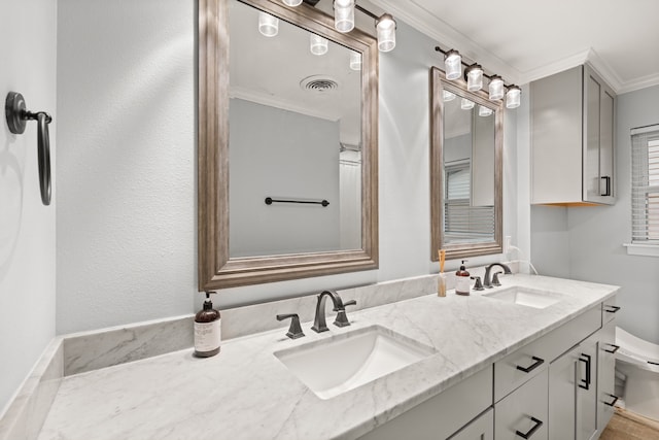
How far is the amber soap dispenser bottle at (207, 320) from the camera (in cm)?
90.8
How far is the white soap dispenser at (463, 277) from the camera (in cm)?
165.1
